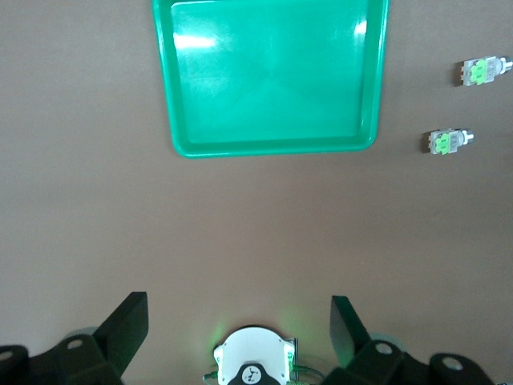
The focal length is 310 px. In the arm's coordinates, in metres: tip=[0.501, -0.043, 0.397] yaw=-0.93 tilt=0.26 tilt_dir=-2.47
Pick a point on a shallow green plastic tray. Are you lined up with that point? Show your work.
Shallow green plastic tray: pixel (273, 148)
Going straight down, the gripper lands at: (250, 155)
Offset right in the image ≈ 0.039 m
Offset up in the image ≈ 0.009 m
Image right, in the arm's axes = (cos(yaw), sin(yaw)) = (cos(-0.93), sin(-0.93)) = (0.598, -0.802)
Image up, in the arm's axes = (-sin(yaw), cos(yaw)) = (0.802, 0.598)
Move = offset right * image right + offset up * image up = 0.039 * (0.598, -0.802) + 0.009 * (0.802, 0.598) = (0.031, -0.026) m
Target = tip + move = (0.501, -0.043) + (0.031, -0.026) = (0.532, -0.069) m
Length of the move = sqrt(0.031^2 + (-0.026)^2) = 0.040 m
Lined up (within 0.02 m)? 0.040 >= 0.02, so no
